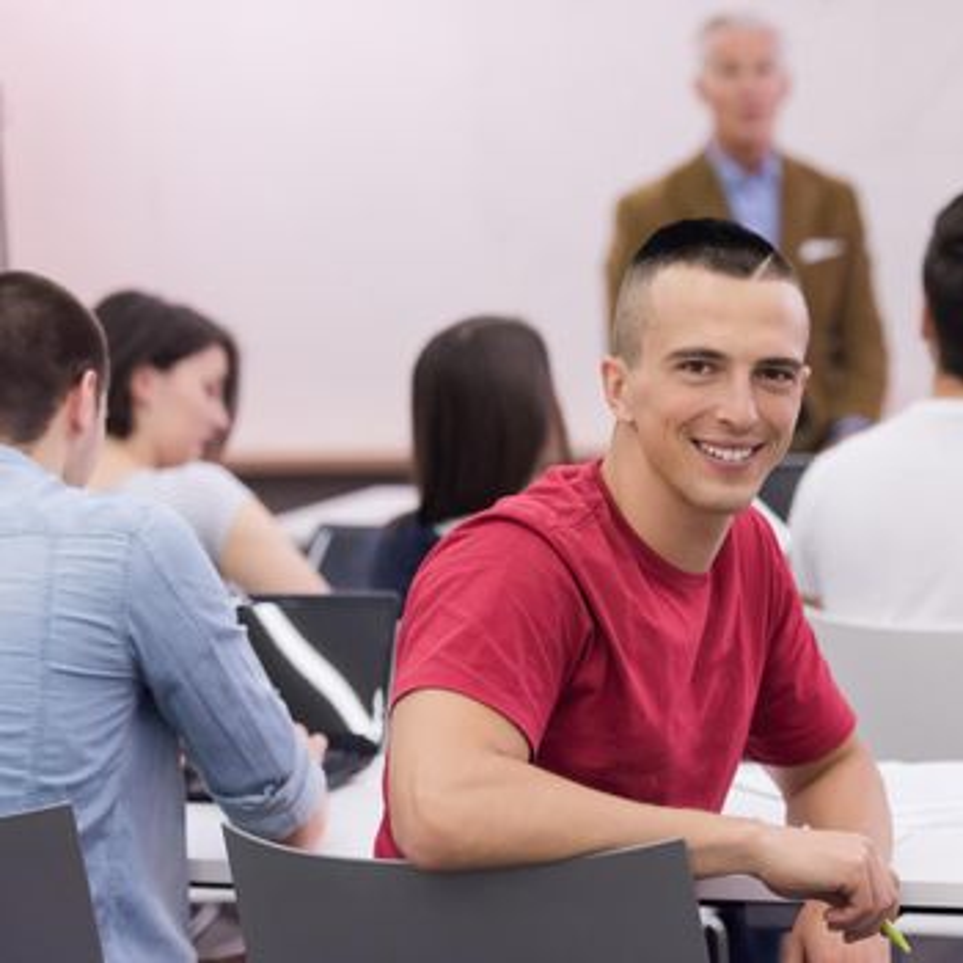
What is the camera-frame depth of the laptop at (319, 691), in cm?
441.6
